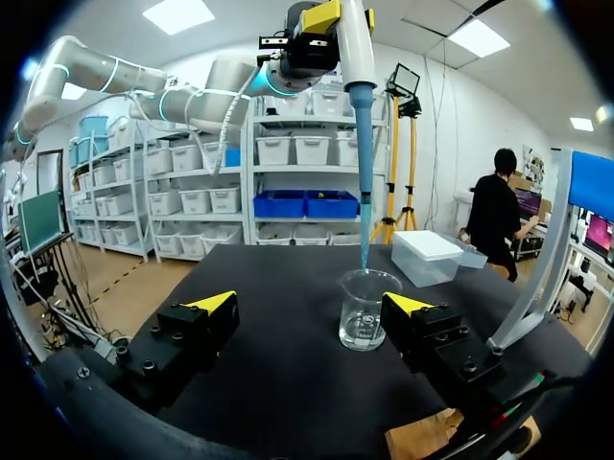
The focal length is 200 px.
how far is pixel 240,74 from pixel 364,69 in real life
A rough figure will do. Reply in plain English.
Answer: distance from pixel 364,69 to pixel 240,74 is roughly 0.29m
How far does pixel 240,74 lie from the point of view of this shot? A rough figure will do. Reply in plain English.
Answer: Pixel 240,74 is at a depth of 0.27m.
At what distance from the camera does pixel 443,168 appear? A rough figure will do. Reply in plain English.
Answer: The distance from the camera to pixel 443,168 is 2.06m.
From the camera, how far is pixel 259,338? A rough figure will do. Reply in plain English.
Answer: Along the camera's viewing axis, pixel 259,338 is 0.22m out.
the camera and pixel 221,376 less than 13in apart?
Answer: yes
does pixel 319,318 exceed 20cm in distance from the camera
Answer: yes
